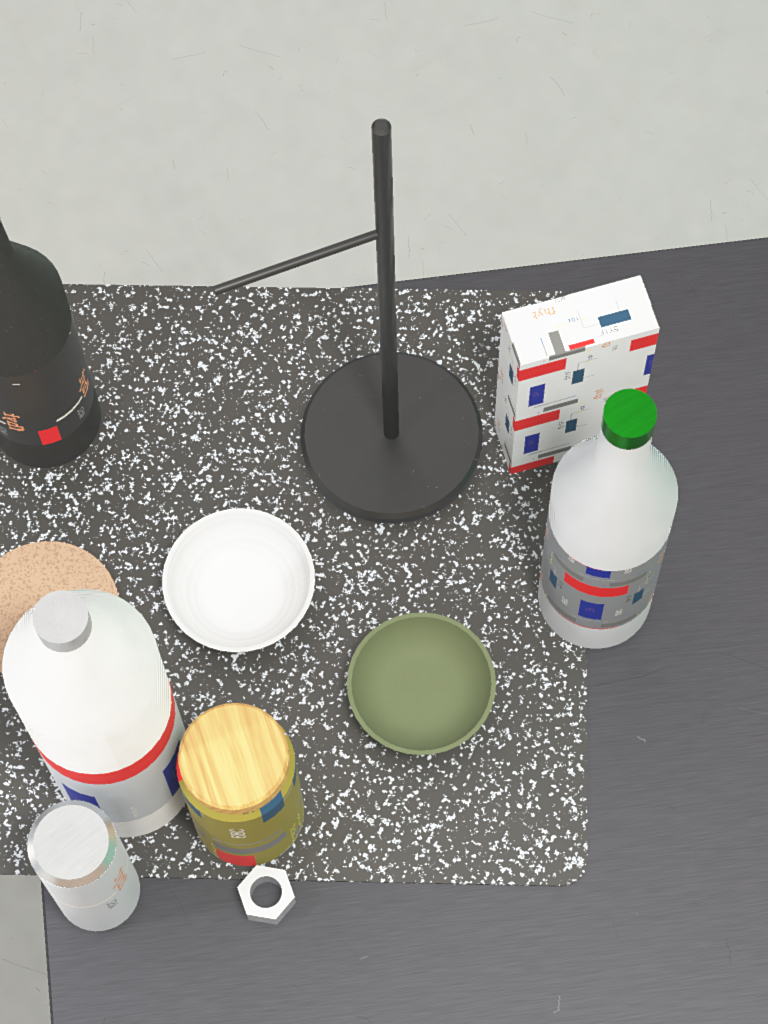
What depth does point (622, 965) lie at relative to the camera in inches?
59.61

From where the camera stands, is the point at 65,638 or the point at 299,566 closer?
the point at 65,638

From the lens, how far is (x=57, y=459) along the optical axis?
1.63m

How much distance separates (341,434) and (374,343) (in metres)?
0.08

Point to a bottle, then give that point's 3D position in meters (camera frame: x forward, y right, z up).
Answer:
[98,706], at (1.320, -0.158, -0.108)

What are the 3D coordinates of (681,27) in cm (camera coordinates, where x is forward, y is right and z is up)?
(272.8, 34.1, 55.5)

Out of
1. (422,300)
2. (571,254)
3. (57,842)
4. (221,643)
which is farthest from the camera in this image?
(571,254)

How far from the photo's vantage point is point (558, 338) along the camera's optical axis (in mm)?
1478

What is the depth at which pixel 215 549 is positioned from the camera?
1611 mm

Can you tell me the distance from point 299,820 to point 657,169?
132.6 centimetres

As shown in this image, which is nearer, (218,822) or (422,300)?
(218,822)

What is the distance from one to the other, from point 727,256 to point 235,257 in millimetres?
1020

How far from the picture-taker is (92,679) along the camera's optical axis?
1.31m

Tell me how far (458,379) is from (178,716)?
13.31 inches

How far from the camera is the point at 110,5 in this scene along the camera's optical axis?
275.1 cm

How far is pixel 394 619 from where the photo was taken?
5.164 feet

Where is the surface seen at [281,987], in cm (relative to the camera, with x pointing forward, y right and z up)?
(151.3, -6.5, -30.2)

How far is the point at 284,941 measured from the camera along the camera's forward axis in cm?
152.3
